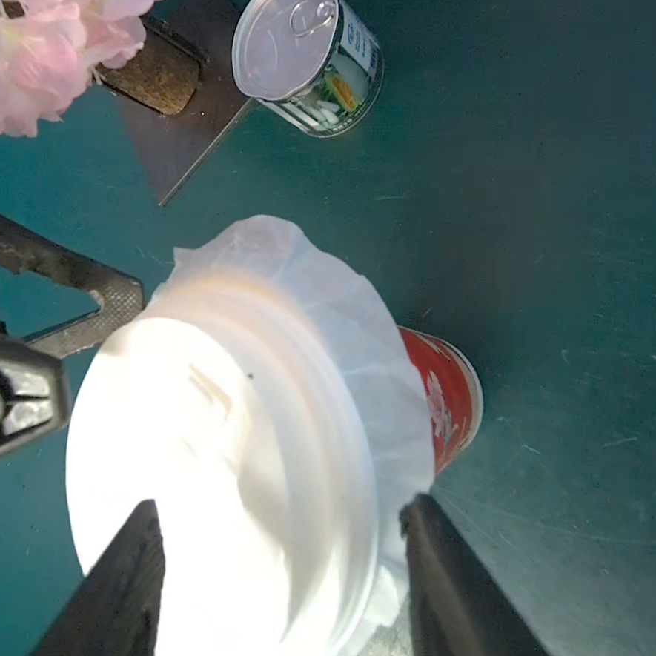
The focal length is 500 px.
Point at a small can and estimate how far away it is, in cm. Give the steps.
Position in the image: (305, 50)
Edges: (245, 8), (376, 93)
Size in the image = √((376 - 245)² + (93 - 8)²) = 156 px
True size ≈ 9.6 cm
Depth = focal length · true size / size in the image = 500 · 9.6 / 156 = 30.8 cm
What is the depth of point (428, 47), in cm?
30.7
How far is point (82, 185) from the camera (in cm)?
50.1
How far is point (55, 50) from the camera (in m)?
0.166
